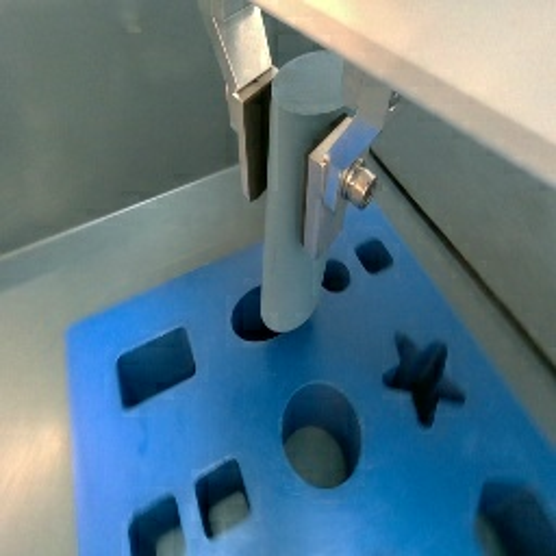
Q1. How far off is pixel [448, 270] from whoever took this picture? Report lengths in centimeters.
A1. 29.7

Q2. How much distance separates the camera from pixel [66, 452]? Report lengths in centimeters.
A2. 22.2

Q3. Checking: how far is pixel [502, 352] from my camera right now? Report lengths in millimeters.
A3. 258

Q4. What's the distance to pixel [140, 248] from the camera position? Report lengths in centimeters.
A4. 31.0

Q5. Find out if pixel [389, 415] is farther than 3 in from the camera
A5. yes

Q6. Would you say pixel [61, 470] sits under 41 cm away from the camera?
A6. yes

